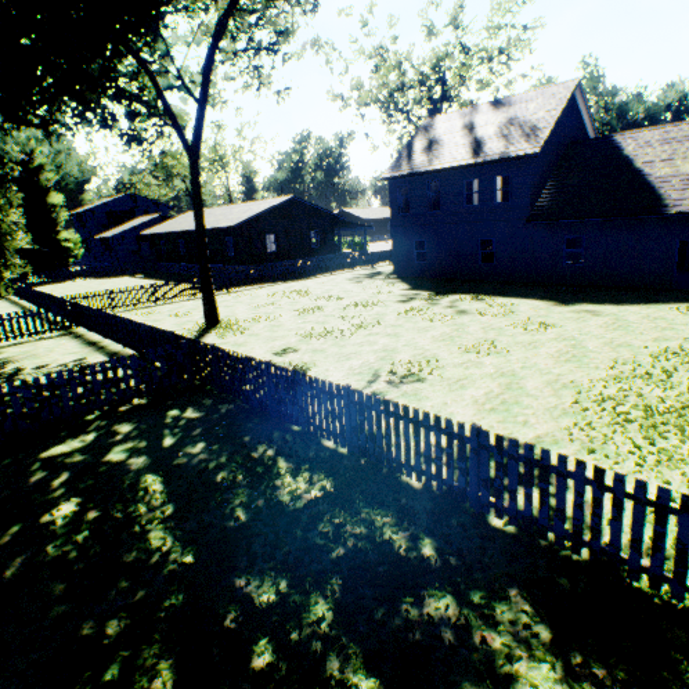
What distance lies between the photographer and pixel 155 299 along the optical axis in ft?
89.5

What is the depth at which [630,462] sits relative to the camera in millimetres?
7188

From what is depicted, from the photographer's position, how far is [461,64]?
3732 centimetres

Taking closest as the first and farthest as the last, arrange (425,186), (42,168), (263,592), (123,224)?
1. (263,592)
2. (425,186)
3. (42,168)
4. (123,224)

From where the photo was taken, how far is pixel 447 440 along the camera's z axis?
6.35 m

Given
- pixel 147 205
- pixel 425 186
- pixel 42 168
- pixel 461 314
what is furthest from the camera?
pixel 147 205

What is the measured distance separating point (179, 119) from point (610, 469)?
1874cm

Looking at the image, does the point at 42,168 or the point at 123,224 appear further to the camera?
the point at 123,224

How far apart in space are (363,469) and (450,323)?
35.2 feet

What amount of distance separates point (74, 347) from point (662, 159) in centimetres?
2846

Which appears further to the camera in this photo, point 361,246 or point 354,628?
point 361,246

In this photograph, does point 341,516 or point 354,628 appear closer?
point 354,628

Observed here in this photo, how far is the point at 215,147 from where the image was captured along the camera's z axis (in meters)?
70.1

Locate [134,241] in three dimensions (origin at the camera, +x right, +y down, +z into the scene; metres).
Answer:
(-25.22, -12.48, 52.83)

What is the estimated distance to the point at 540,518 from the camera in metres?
5.57

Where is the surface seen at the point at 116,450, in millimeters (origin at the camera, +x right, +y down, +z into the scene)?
(-4515, 2085, 8924)

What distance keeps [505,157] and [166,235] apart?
37.3m

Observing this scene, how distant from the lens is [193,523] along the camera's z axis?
654cm

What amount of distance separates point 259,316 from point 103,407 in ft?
34.5

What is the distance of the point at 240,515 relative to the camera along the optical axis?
652 centimetres

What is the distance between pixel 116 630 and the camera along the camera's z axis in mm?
4914

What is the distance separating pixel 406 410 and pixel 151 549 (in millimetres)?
3994

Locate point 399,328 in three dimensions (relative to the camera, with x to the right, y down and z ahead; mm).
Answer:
(2087, -630, 16842)
